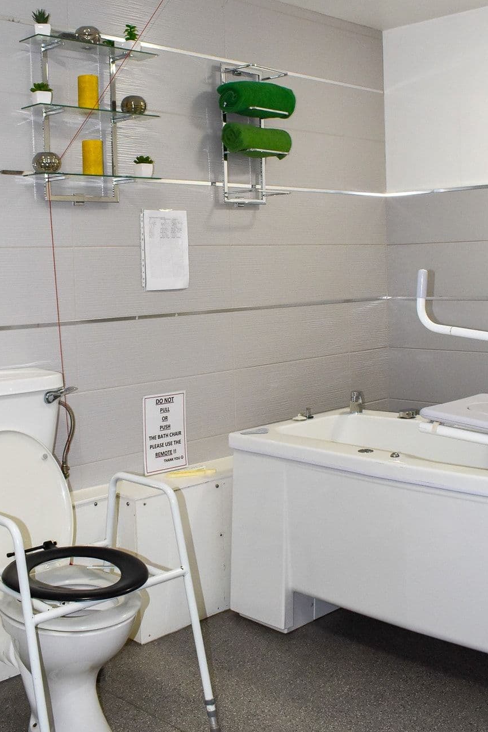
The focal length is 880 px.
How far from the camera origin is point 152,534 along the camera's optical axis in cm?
313

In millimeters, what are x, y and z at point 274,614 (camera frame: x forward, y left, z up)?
(3197, -110, -879)

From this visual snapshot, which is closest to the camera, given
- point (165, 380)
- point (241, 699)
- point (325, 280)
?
point (241, 699)

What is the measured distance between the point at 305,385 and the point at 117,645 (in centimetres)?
186

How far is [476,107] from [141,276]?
1.79 meters

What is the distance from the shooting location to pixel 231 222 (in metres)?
3.63

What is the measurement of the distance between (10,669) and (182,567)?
82 centimetres

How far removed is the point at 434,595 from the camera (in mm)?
2751

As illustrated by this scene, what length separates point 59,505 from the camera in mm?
2820

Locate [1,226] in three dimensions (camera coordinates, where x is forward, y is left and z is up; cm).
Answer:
(289, 80, 46)

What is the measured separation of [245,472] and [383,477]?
0.62 m

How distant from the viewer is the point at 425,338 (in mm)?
4236

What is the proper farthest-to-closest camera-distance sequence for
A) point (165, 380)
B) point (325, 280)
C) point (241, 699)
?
point (325, 280)
point (165, 380)
point (241, 699)

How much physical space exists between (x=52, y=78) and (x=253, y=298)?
1.26 metres

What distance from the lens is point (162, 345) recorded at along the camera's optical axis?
341 cm

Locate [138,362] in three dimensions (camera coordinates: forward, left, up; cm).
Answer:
(333, 40, 2)

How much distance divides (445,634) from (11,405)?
1.50 m

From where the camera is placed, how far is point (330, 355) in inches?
162

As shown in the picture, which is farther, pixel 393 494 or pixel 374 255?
pixel 374 255

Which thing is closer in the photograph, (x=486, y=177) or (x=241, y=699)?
(x=241, y=699)

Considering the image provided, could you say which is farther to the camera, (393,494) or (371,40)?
(371,40)

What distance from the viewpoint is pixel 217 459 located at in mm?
3631

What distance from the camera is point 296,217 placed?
3.91 metres
